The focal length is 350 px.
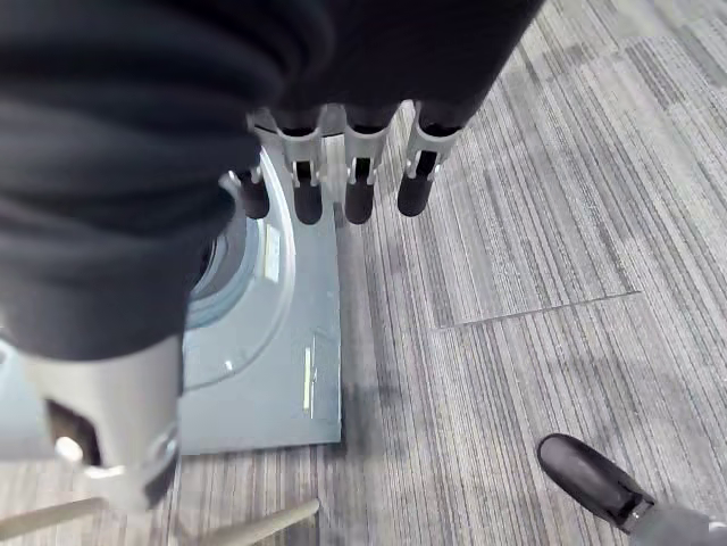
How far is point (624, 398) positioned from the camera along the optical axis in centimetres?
49.0

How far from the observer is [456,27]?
0.211 feet

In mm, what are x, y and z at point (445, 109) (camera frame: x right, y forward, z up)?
(23, 90, 46)

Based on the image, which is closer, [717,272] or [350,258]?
[717,272]

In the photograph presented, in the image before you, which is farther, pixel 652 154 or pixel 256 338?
pixel 652 154

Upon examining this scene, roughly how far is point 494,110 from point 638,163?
28.4cm

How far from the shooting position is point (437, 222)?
69.7 centimetres

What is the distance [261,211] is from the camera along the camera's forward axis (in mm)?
173

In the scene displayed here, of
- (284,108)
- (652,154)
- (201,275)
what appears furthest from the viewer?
(652,154)

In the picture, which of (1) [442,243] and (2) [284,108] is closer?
(2) [284,108]

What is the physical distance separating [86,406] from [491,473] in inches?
22.85

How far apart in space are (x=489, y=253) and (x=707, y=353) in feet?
1.046

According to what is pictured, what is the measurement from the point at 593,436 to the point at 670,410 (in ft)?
0.326

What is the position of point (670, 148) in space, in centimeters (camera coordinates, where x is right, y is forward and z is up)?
(50.9, 57.3, 23.4)

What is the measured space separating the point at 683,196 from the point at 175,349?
2.402 ft

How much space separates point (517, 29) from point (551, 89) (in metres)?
0.802

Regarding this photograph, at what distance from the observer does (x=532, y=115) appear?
0.694 m

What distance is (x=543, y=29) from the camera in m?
0.759

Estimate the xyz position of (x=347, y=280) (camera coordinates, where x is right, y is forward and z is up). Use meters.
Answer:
(-0.018, 0.746, 0.027)

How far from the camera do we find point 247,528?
47.6 cm

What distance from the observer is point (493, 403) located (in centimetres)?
55.3

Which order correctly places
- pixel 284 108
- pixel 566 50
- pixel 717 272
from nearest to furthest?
pixel 284 108 < pixel 717 272 < pixel 566 50

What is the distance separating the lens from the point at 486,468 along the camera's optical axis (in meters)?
0.532
